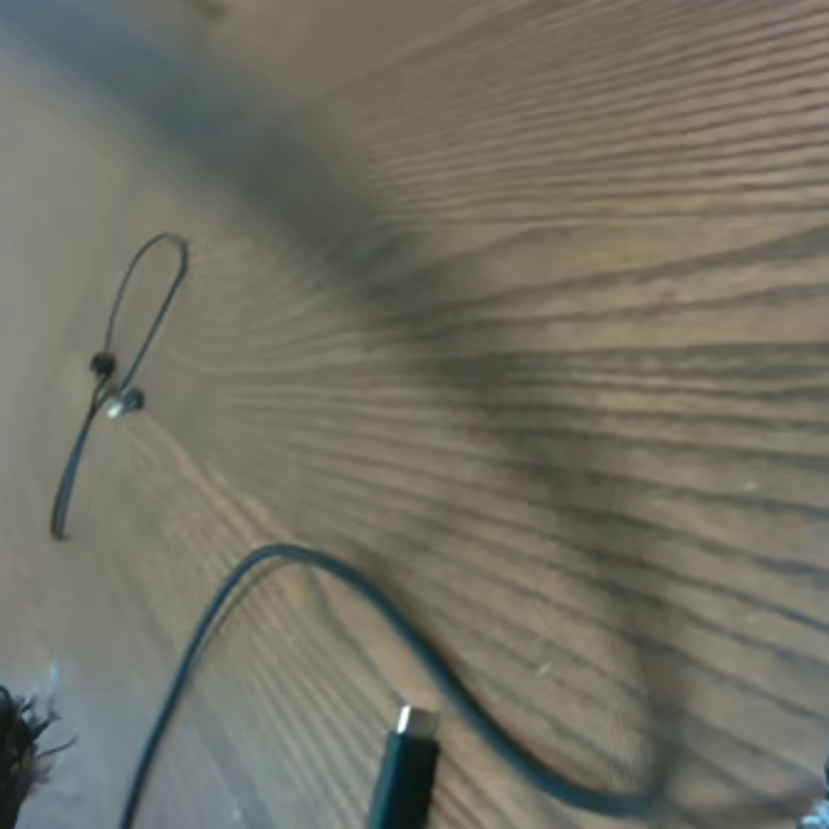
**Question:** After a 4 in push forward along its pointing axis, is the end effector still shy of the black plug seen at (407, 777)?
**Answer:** No.

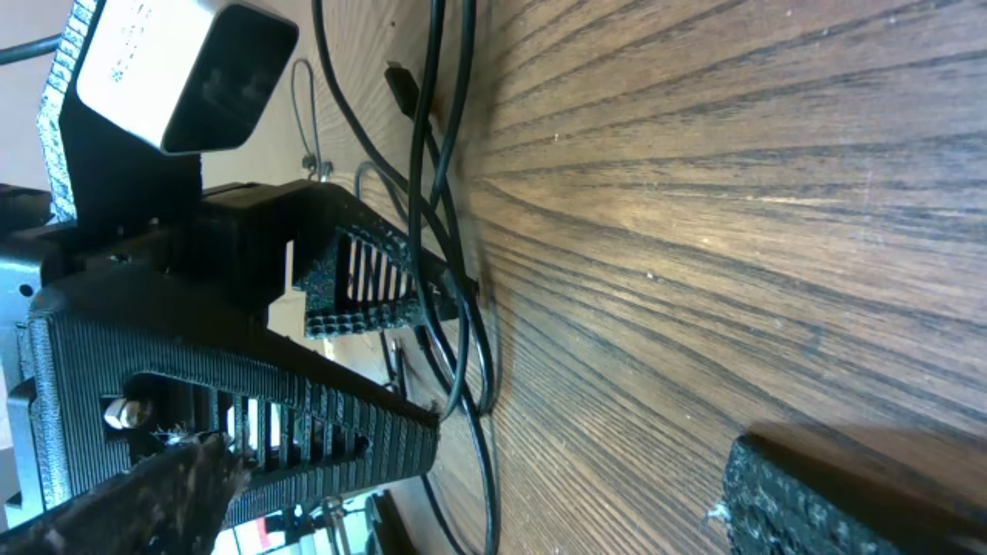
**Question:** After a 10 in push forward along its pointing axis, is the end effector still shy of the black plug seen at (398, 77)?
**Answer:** No.

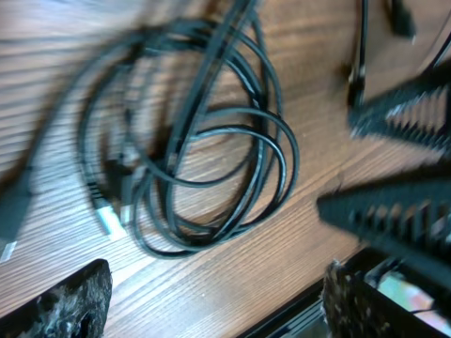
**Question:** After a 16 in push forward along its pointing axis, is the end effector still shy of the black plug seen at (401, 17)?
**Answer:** No.

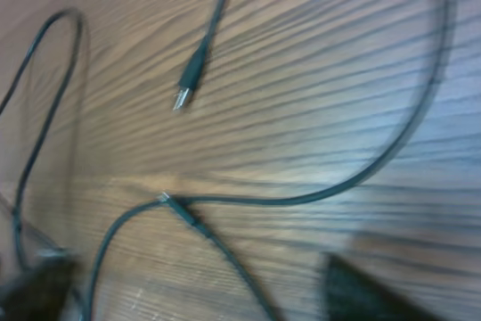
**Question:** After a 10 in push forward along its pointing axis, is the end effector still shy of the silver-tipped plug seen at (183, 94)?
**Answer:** No.

